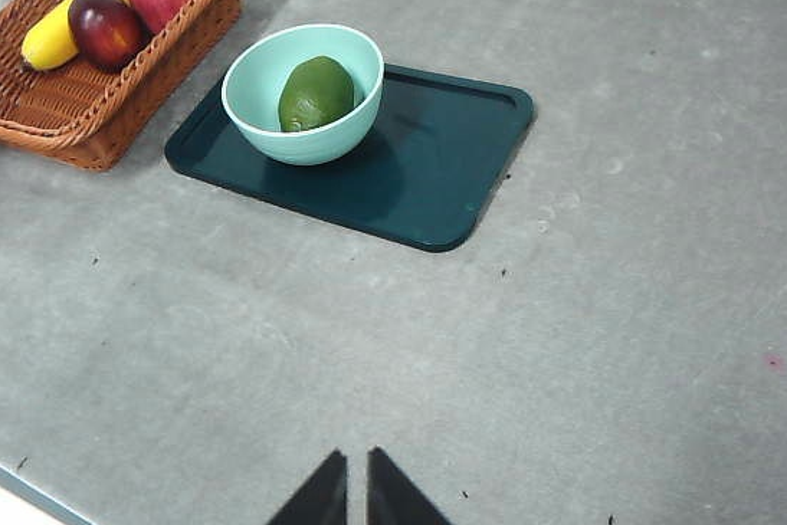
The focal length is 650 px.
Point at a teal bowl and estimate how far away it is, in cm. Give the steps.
Pixel: (259, 114)
Edge pixels: (222, 88), (380, 99)
Apparent size = √((380 − 222)² + (99 − 88)²) = 158 px
Actual size ≈ 11.3 cm
Depth = focal length × actual size / apparent size = 650 × 11.3 / 158 = 46.5 cm
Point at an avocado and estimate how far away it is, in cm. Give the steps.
Pixel: (315, 94)
Edge pixels: (280, 98), (352, 86)
Apparent size = √((352 − 280)² + (98 − 86)²) = 73 px
Actual size ≈ 5.2 cm
Depth = focal length × actual size / apparent size = 650 × 5.2 / 73 = 46.3 cm
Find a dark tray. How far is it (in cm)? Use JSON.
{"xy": [451, 167], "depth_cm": 47.7}
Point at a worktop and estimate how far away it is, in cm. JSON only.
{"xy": [630, 347], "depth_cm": 38.4}
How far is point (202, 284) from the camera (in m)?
0.46
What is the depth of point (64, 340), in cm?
45.2
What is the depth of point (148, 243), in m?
0.49
